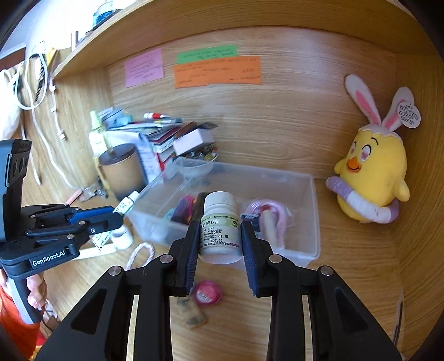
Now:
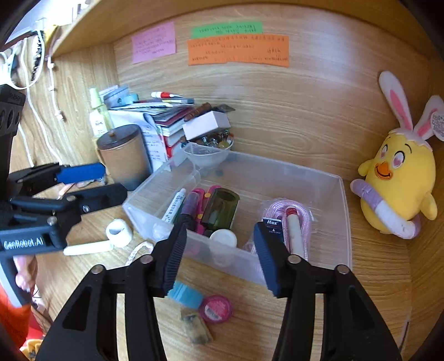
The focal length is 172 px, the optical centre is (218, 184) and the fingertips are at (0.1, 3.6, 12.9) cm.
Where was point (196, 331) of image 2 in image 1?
[190, 313]
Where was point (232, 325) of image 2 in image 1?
[223, 307]
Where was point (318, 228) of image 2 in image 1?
[295, 222]
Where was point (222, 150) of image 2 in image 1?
[208, 162]
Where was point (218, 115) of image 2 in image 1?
[203, 132]
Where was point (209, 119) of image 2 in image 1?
[195, 136]
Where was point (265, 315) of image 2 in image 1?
[252, 297]
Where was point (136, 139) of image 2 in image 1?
[132, 156]
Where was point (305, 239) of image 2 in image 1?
[281, 231]
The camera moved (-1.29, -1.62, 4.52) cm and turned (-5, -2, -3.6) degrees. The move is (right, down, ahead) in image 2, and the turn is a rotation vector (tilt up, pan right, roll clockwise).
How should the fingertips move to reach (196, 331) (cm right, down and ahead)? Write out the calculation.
Same point in image 1: (190, 313)
Lens distortion: too large to triangulate
Depth ≈ 12.7 cm
Right of the camera ≈ -2.3 cm
Down from the camera ≈ 15.1 cm
Offset = (right, down, depth) − fingertips = (-2.3, 15.1, 12.7) − (0.1, 3.6, 12.9) = (-2.4, 11.5, -0.2) cm
Is that point where the fingertips would close? no
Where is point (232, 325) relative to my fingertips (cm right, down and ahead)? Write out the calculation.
Same point in image 1: (223, 307)
Lens distortion: too large to triangulate
Depth ≈ 14.0 cm
Right of the camera ≈ 1.6 cm
Down from the camera ≈ 15.3 cm
Offset = (right, down, depth) − fingertips = (1.6, 15.3, 14.0) − (0.1, 3.6, 12.9) = (1.5, 11.7, 1.1) cm
Is that point where the fingertips would close? no
